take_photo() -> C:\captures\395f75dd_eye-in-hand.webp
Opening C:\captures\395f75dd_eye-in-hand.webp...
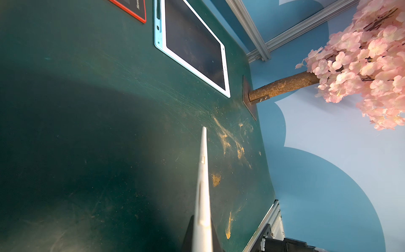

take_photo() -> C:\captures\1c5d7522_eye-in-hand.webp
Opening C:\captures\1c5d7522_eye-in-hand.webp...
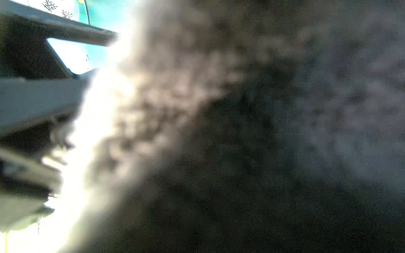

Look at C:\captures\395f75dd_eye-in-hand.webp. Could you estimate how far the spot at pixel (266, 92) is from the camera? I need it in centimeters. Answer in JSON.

{"result_cm": 55.9}

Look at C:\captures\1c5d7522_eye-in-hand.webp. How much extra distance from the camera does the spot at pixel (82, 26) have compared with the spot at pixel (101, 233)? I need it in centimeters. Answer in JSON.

{"result_cm": 4.6}

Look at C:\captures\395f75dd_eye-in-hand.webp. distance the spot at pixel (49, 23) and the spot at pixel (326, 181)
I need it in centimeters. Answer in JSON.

{"result_cm": 83.8}

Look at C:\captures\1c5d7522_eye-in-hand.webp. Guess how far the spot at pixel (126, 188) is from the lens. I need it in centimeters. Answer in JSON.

{"result_cm": 5.1}

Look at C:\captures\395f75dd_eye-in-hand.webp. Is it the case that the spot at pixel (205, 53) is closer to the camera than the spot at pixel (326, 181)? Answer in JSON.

{"result": true}

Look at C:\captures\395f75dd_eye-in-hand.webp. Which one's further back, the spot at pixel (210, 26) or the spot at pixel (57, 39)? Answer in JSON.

{"result": "spot at pixel (210, 26)"}

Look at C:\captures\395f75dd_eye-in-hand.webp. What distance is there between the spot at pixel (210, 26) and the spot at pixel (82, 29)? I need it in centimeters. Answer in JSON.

{"result_cm": 37.1}

